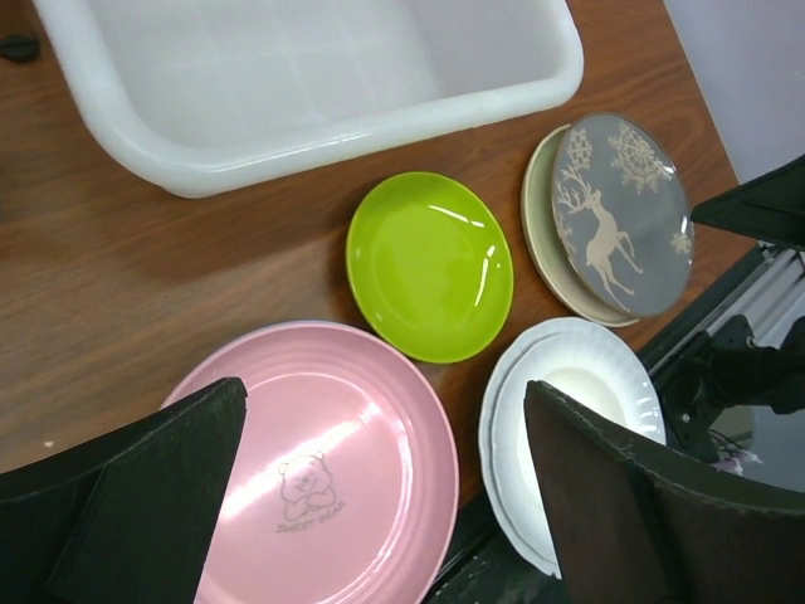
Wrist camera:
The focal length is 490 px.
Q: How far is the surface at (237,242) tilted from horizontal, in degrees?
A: 0 deg.
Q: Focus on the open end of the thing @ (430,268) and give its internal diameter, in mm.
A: 138 mm.
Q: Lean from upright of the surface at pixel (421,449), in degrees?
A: 64 deg.
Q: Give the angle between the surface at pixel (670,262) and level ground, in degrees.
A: 14 deg.
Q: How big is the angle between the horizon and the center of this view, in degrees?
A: 61 deg.
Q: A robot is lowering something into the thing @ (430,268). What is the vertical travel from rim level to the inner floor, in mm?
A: 15 mm.
